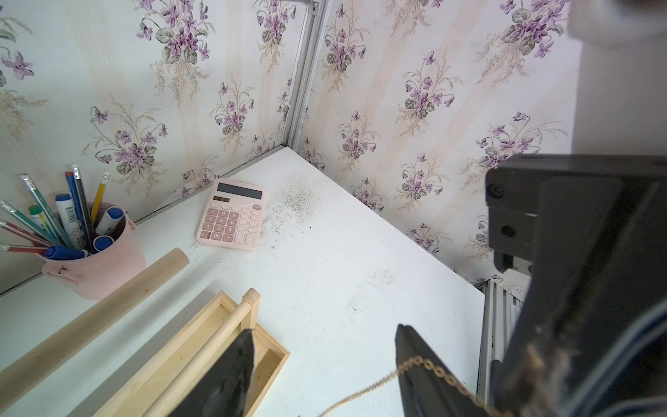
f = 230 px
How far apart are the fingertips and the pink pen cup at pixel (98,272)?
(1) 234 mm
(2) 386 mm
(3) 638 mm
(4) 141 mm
2
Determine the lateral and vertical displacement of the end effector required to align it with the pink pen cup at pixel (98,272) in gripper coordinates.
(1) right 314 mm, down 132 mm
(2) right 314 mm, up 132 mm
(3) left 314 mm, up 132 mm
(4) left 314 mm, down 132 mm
4
